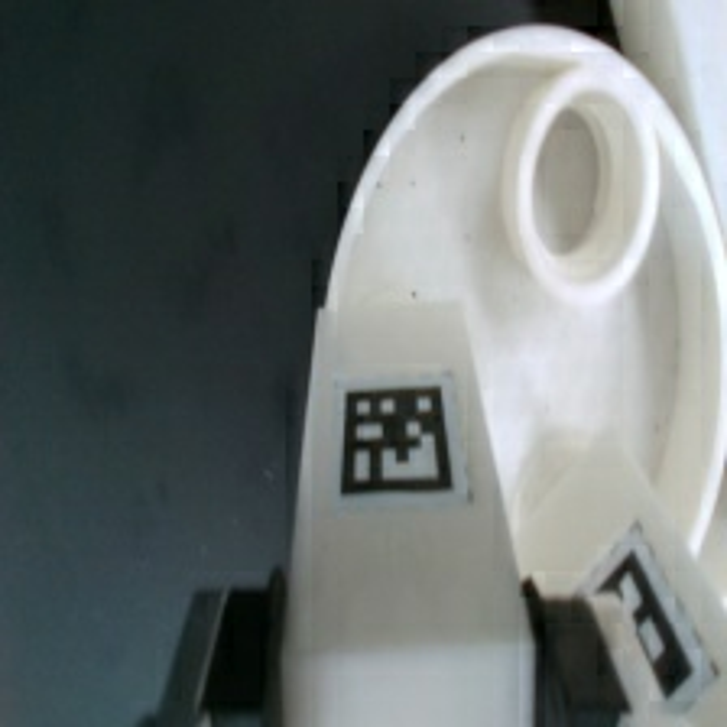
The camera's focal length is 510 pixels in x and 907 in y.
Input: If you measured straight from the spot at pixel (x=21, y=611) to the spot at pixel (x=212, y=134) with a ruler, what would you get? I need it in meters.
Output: 0.120 meters
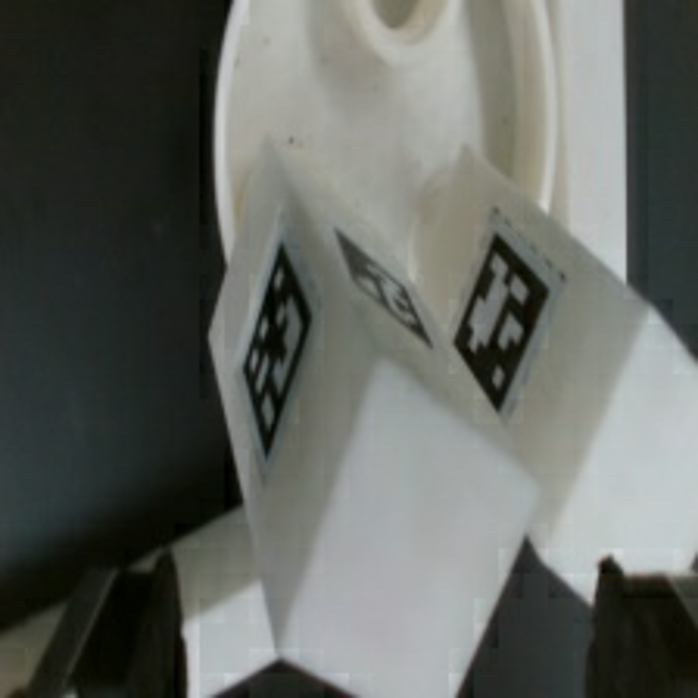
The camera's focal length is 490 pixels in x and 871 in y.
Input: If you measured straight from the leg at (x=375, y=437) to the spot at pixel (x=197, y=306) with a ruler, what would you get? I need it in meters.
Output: 0.109 meters
